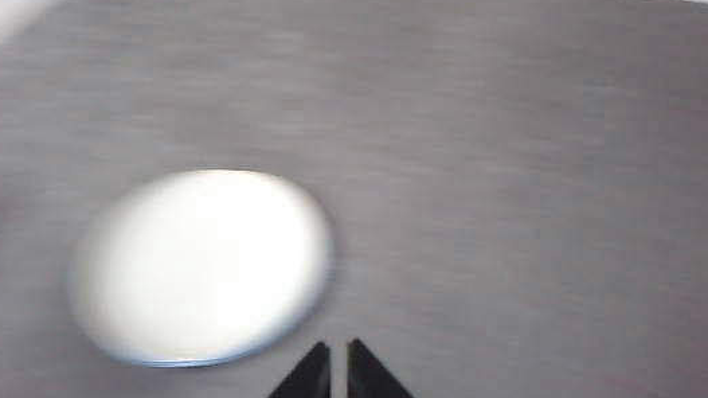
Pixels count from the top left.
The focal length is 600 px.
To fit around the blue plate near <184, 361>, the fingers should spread 10 inches.
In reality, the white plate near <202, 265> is 10 inches wide.
